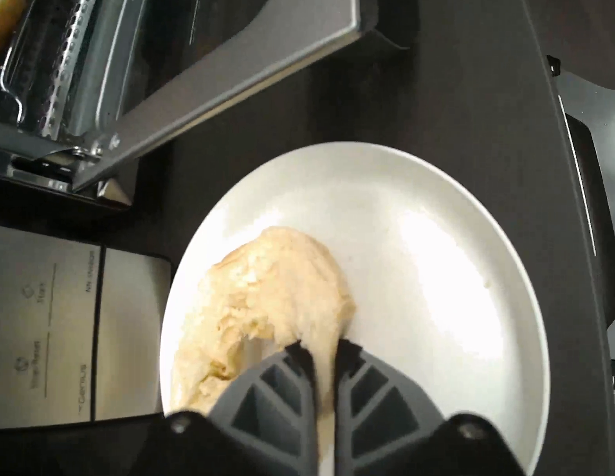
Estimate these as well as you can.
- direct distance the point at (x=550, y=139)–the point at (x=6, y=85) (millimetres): 263
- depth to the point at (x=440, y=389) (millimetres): 132
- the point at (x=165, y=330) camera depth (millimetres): 204
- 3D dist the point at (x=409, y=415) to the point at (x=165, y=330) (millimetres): 159
